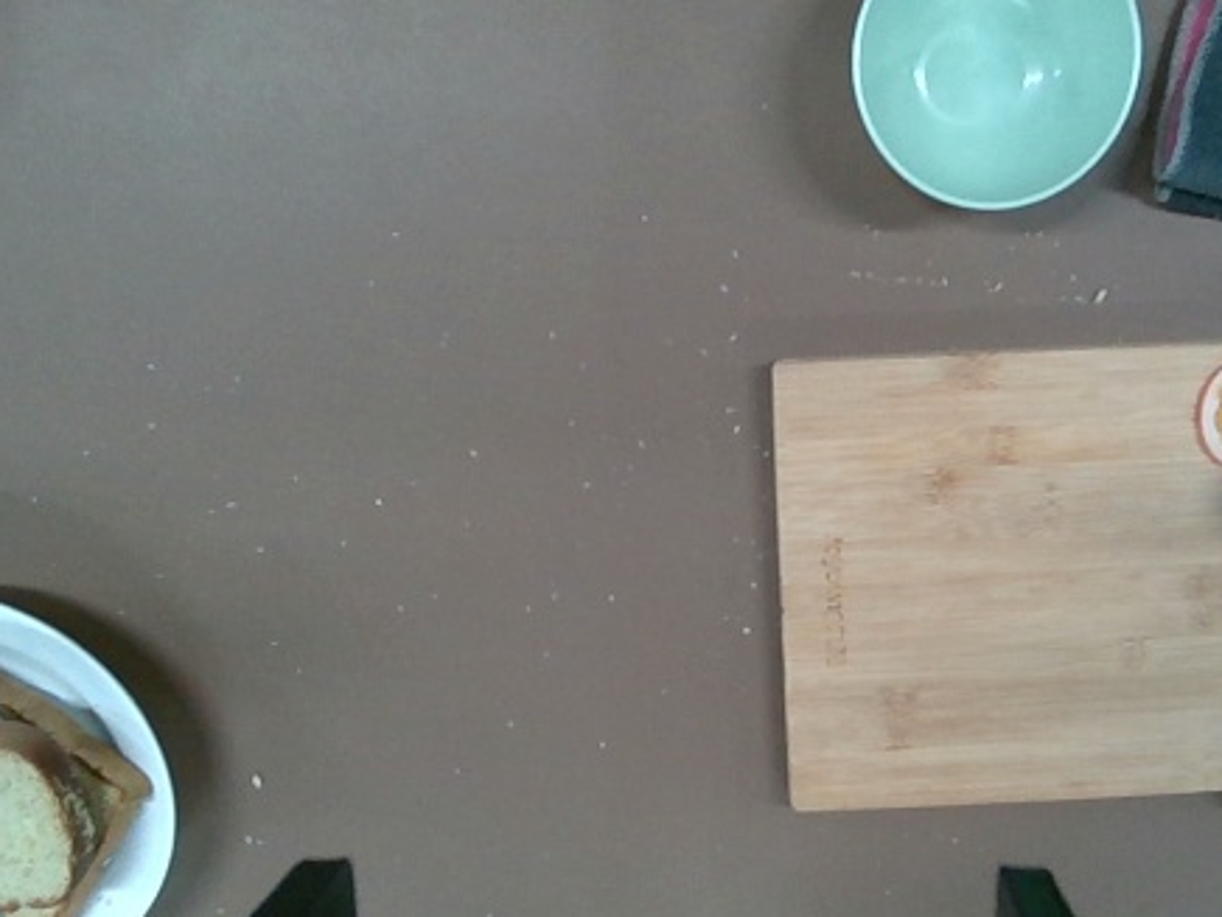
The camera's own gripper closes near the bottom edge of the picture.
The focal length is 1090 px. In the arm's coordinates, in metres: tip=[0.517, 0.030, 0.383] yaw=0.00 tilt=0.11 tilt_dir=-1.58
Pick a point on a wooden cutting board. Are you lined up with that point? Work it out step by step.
Wooden cutting board: pixel (1010, 528)
Where the gripper would land: (728, 448)
Offset right in the picture ≈ 0.138 m
Offset up in the picture ≈ -0.040 m
Picture right, in the arm's axes = (cos(yaw), sin(yaw)) = (cos(0.00), sin(0.00)) = (1.000, 0.000)
Picture up, in the arm's axes = (-sin(yaw), cos(yaw)) = (0.000, 1.000)
Move = offset right × picture right + offset up × picture up = 0.138 × (1.000, 0.000) + (-0.040) × (0.000, 1.000) = (0.138, -0.040) m
New position = tip + move = (0.517, 0.030) + (0.138, -0.040) = (0.655, -0.010) m
Length of the move = √(0.138² + (-0.040)²) = 0.144 m
Lined up (within 0.02 m)? 0.144 ≥ 0.02, so no
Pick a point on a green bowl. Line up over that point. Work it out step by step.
Green bowl: pixel (996, 46)
Where the gripper would land: (728, 448)
Offset right in the picture ≈ 0.123 m
Offset up in the picture ≈ 0.182 m
Picture right, in the arm's axes = (cos(yaw), sin(yaw)) = (cos(0.00), sin(0.00)) = (1.000, 0.000)
Picture up, in the arm's axes = (-sin(yaw), cos(yaw)) = (0.000, 1.000)
Move = offset right × picture right + offset up × picture up = 0.123 × (1.000, 0.000) + 0.182 × (0.000, 1.000) = (0.123, 0.182) m
New position = tip + move = (0.517, 0.030) + (0.123, 0.182) = (0.640, 0.212) m
Length of the move = √(0.123² + 0.182²) = 0.220 m
Lined up to begin with (within 0.02 m)? 0.220 ≥ 0.02, so no
